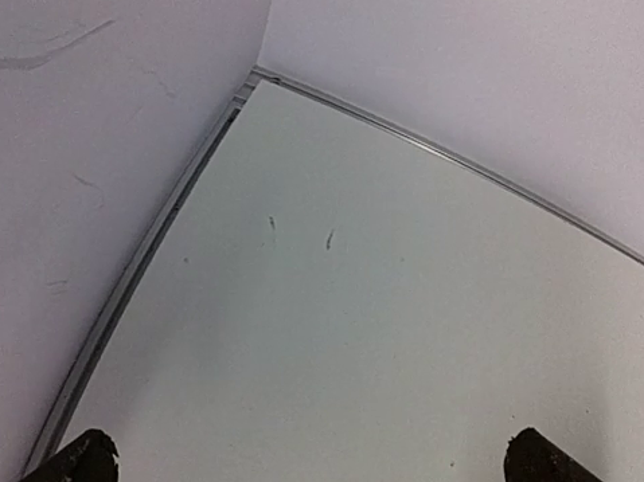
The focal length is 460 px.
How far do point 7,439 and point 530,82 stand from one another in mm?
652

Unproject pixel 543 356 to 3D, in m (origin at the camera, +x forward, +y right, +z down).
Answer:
(0.487, 0.261, 0.137)

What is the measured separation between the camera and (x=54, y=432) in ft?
1.08

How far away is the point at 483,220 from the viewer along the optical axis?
56.0cm

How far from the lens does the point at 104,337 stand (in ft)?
1.24

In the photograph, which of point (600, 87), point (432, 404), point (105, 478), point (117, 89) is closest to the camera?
point (105, 478)

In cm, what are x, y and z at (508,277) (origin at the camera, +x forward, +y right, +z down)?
(52.8, 22.8, 4.5)

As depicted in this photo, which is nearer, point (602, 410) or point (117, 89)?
point (117, 89)

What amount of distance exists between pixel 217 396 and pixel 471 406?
253mm

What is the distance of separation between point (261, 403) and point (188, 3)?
0.33 meters

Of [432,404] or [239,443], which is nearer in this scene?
[239,443]

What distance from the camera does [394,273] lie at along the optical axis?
1.595 feet

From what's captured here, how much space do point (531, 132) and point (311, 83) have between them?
30.8cm

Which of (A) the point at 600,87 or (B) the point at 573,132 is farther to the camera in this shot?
(B) the point at 573,132

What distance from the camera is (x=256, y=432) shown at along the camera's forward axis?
14.67 inches

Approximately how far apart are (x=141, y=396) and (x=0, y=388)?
0.13 meters

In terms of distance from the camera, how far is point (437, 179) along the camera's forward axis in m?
0.57

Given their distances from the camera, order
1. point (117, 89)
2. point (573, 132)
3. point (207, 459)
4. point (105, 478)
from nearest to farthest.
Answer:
1. point (105, 478)
2. point (117, 89)
3. point (207, 459)
4. point (573, 132)

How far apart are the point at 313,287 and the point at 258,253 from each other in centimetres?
6.5

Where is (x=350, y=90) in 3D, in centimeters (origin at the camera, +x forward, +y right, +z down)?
(59.7, 3.9, -20.4)

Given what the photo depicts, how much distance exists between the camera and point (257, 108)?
546mm

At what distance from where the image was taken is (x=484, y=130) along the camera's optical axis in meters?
0.58

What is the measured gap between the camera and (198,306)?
413mm
